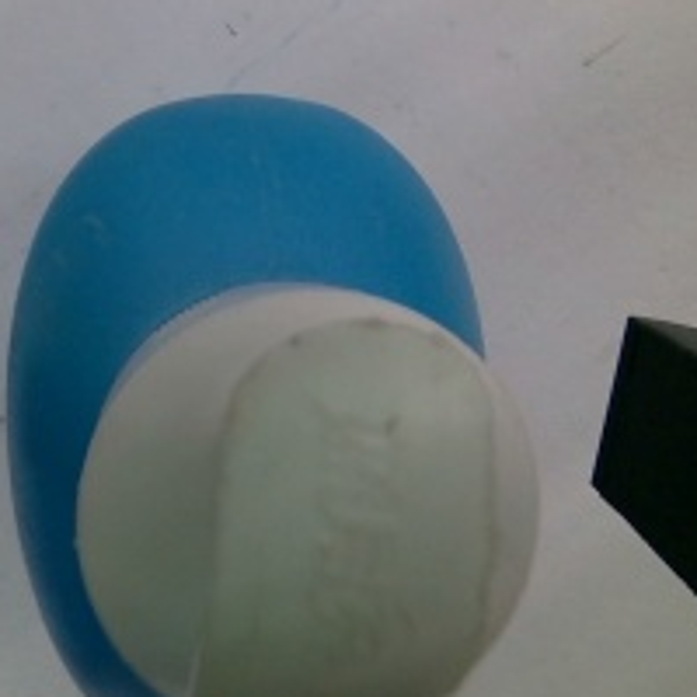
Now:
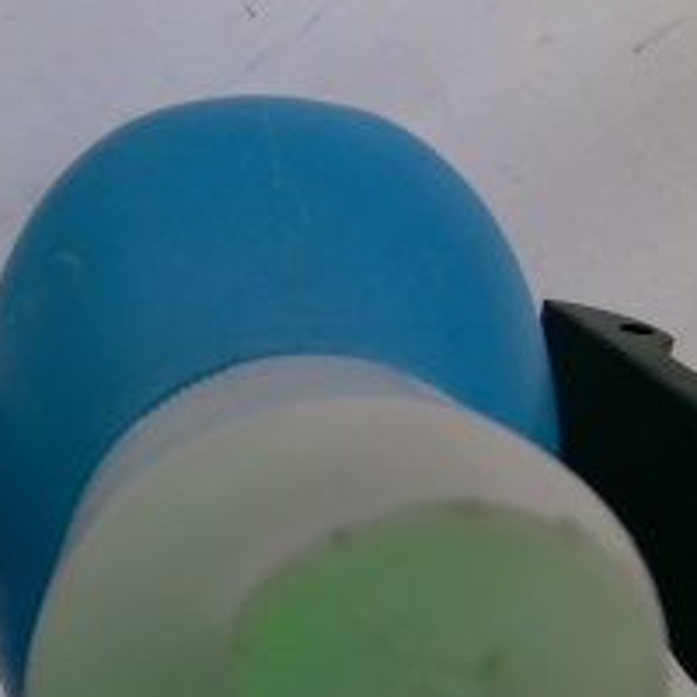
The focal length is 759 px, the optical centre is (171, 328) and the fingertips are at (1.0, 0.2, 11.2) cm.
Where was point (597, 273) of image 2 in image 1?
[557, 270]
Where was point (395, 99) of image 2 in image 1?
[366, 110]
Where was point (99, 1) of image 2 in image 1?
[91, 21]
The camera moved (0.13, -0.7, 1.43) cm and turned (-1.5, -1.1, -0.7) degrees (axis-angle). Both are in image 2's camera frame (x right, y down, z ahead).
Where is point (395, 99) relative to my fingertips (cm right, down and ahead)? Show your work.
Match in image 1: (366, 110)
Lens distortion: small
Corrected for the turn = (366, 110) rotated by (1.5, 1.1, 0.7) degrees = (386, 90)
Parallax in x = 386 - 395 = -9 px, too small to triangulate
Estimated depth ≈ 21.2 cm
Right of the camera = (x - centre x) × depth / focal length = (395 - 171) × 21.2 / 759 = 6.3 cm
Down from the camera = (y - centre y) × depth / focal length = (99 - 328) × 21.2 / 759 = -6.4 cm
Offset = (right, down, depth) - fingertips = (6.3, -6.4, 21.2) - (1.0, 0.2, 11.2) = (5.3, -6.6, 10.0) cm
Between the fingers? no
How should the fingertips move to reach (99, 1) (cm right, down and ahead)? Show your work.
Match in image 1: (91, 21)
Lens distortion: small, but the shift is too small to rely on once the turn is undone
Estimated depth ≈ 20.5 cm
Right of the camera = (x - centre x) × depth / focal length = (99 - 171) × 20.5 / 759 = -1.9 cm
Down from the camera = (y - centre y) × depth / focal length = (1 - 328) × 20.5 / 759 = -8.8 cm
Offset = (right, down, depth) - fingertips = (-1.9, -8.8, 20.5) - (1.0, 0.2, 11.2) = (-2.9, -9.0, 9.3) cm
Between the fingers? no
